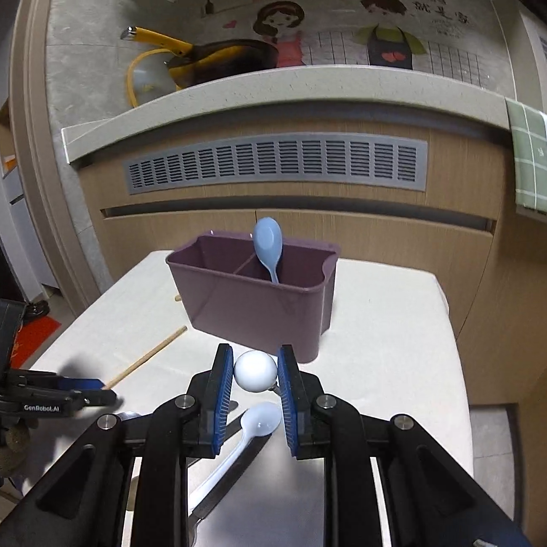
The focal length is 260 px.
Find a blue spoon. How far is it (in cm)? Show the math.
Location: (269, 248)
Edge pixels: (255, 253), (282, 248)
Apparent size = sqrt((282 - 255)^2 + (253 - 248)^2) = 27 px
True size ≈ 3.1 cm
Distance = focal length * true size / apparent size = 260 * 3.1 / 27 = 29.9 cm
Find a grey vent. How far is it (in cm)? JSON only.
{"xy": [278, 168], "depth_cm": 39.4}
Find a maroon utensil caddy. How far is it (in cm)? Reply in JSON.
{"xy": [257, 299], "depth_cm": 24.9}
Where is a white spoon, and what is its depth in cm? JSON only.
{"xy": [253, 429], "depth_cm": 21.6}
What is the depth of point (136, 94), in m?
0.61
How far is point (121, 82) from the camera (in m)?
0.56
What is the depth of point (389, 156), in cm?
31.8
